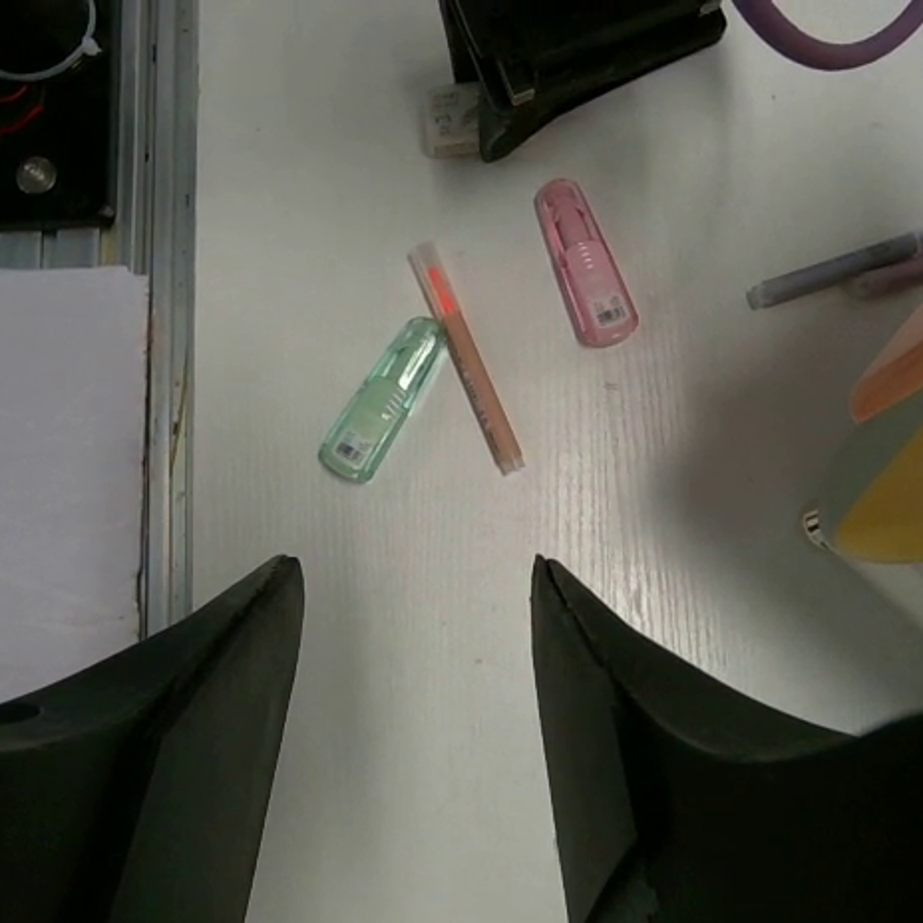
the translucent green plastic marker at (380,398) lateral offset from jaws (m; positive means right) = -0.027
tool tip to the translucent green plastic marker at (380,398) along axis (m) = 0.184
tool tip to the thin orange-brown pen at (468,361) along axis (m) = 0.200
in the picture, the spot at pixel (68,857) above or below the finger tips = below
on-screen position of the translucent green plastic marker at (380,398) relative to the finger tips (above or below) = above
